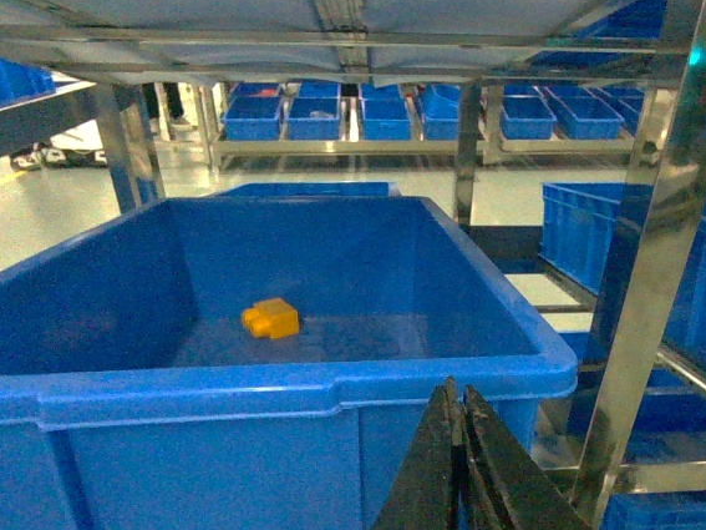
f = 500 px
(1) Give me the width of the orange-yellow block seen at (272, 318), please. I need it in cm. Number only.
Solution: 7.0
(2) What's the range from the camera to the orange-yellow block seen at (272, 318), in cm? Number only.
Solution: 62.6
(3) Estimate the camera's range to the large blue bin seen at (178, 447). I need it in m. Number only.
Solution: 0.220
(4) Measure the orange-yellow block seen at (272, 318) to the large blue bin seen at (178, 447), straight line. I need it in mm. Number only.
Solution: 413
